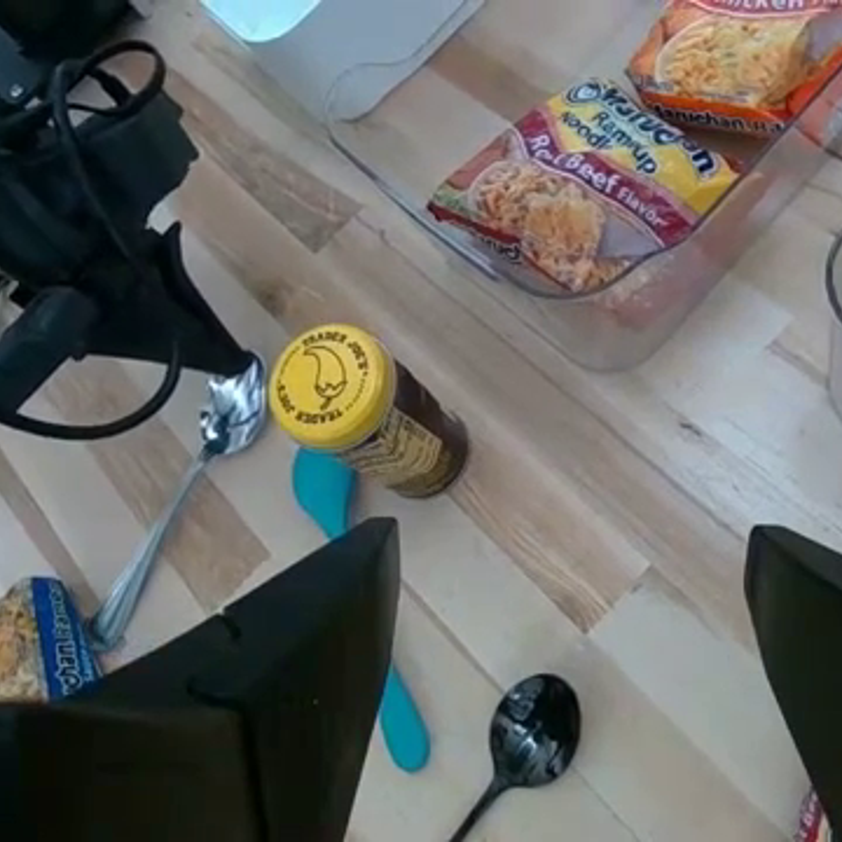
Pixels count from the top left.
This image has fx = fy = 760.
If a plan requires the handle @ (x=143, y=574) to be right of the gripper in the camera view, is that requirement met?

no

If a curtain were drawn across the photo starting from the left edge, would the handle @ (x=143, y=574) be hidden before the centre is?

yes

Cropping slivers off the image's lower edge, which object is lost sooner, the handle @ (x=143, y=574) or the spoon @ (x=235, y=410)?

the handle

